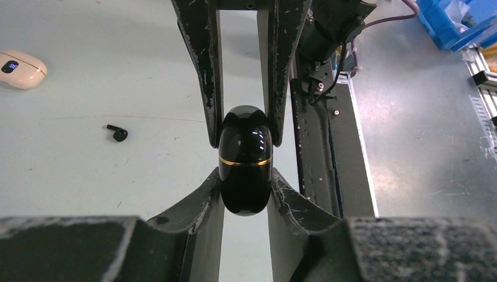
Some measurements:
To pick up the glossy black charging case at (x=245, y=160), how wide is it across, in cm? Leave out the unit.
2.2

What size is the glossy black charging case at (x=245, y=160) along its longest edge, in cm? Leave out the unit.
4.8

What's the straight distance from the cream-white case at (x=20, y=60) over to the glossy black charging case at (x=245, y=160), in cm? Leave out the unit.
37.3

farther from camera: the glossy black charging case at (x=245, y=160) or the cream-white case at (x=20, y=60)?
cream-white case

